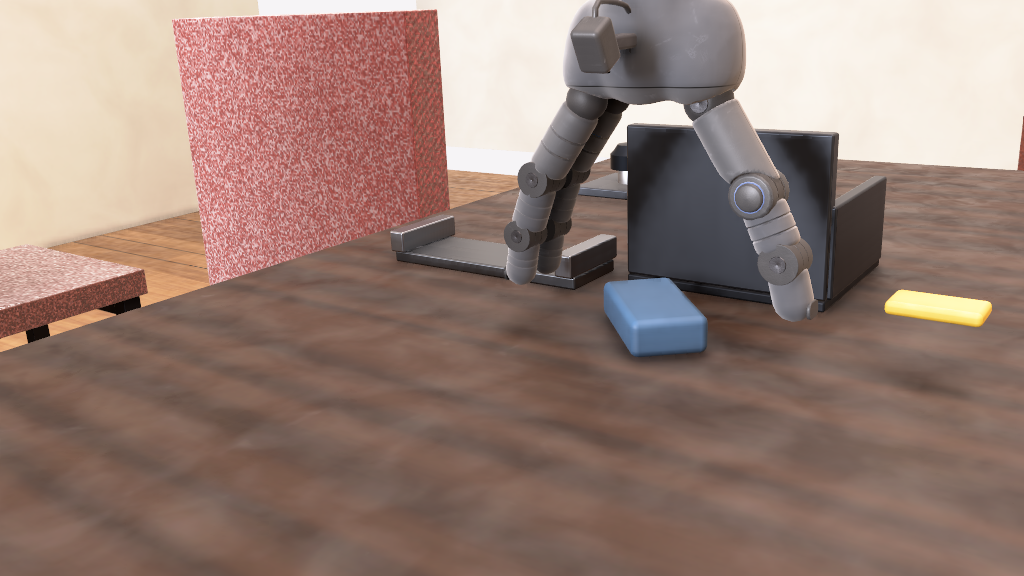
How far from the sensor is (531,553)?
38.1cm

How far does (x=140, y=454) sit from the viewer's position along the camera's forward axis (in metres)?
0.481

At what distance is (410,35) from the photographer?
43.61 inches

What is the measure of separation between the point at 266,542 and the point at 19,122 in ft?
13.795

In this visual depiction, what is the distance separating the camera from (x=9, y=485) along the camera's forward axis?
1.494ft

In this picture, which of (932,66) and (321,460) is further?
(932,66)

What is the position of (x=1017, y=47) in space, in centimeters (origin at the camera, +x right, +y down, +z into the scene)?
(232.5, -110.6, 437.9)

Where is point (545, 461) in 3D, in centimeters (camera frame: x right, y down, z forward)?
(1.6, 8.3, 45.5)

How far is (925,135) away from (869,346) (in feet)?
15.053

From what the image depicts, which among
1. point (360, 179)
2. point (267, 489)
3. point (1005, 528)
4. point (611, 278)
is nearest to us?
point (1005, 528)

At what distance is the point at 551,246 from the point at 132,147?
426.0 cm

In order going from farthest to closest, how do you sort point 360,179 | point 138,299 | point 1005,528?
point 138,299
point 360,179
point 1005,528

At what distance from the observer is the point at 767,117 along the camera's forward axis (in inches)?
202.97

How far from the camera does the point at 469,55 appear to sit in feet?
20.370

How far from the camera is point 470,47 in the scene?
6187 millimetres

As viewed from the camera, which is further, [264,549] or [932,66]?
[932,66]

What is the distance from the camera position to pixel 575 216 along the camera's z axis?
37.19 inches

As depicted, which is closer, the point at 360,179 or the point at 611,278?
the point at 611,278

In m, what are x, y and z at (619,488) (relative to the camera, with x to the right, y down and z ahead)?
(0.048, 0.090, 0.428)

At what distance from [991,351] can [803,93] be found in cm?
473.8

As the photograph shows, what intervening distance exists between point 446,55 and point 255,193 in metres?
5.178

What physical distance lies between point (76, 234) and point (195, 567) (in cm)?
433.9

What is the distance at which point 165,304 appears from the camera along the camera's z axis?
0.723 metres
